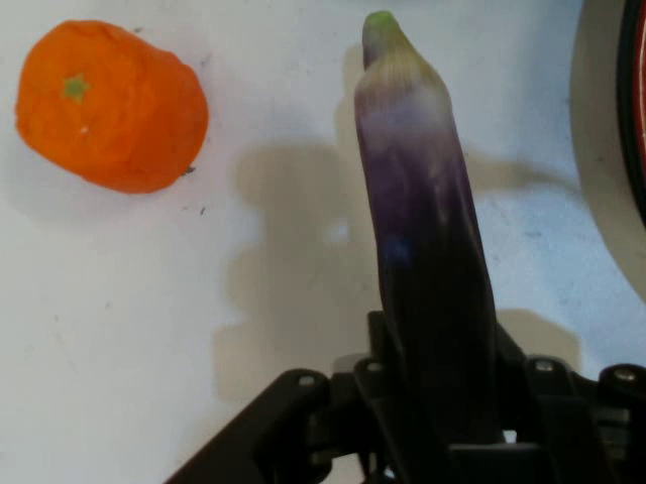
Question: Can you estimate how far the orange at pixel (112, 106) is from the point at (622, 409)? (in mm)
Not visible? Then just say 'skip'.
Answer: Straight line: 172 millimetres.

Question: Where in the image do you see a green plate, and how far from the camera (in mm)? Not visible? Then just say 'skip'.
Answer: skip

